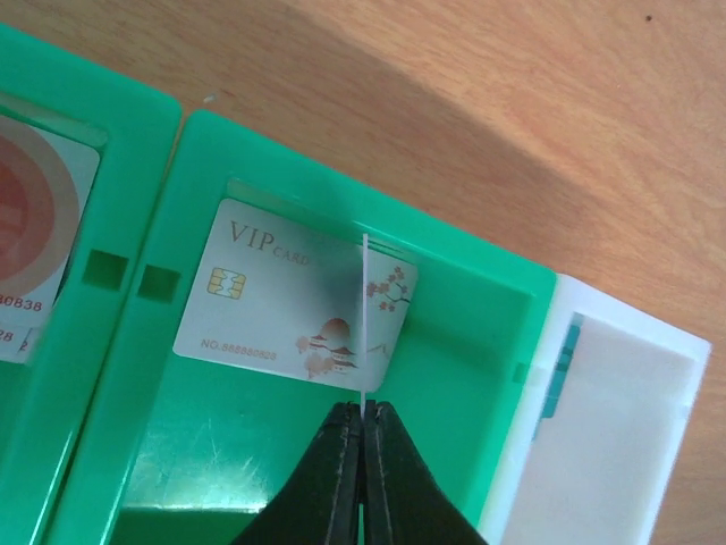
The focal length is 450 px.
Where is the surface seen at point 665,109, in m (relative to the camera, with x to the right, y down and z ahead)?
(0.206, -0.107, 0.296)

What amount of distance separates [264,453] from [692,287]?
1.147ft

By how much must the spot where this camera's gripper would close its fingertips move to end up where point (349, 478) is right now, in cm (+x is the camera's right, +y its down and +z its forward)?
(-0.2, -0.2, -2.8)

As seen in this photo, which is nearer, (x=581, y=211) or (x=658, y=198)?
(x=581, y=211)

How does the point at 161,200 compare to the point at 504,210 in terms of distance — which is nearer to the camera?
the point at 161,200

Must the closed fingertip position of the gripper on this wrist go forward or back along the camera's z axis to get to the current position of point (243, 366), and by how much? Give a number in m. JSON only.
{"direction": "forward", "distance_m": 0.061}

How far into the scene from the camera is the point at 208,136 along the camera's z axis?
8.8 cm

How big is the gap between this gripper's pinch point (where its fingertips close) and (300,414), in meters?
0.105

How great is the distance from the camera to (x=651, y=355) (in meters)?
0.216

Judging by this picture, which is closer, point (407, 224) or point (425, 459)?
point (407, 224)

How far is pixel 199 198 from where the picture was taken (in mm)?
89

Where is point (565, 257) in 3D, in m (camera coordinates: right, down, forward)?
(0.125, -0.007, 0.268)

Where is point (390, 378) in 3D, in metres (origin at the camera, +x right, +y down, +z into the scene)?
(0.013, 0.046, 0.187)

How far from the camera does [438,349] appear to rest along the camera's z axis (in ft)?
0.556

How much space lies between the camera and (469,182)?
0.224 meters

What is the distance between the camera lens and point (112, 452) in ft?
0.287

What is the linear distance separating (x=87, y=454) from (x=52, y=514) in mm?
12

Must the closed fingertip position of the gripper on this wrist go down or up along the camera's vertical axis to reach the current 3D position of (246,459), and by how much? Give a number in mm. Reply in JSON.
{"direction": "down", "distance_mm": 45}

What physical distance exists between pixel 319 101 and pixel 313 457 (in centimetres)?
14.8

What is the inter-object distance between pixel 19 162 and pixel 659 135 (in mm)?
349

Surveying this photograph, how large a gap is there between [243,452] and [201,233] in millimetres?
126

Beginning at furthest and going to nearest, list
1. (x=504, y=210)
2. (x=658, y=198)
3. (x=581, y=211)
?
1. (x=658, y=198)
2. (x=581, y=211)
3. (x=504, y=210)

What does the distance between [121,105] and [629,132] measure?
30.0 centimetres

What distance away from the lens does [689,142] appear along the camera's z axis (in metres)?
0.316

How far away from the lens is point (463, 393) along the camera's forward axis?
0.505ft

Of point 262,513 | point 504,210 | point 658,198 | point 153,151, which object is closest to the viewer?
point 262,513

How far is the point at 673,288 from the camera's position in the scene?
0.335 m
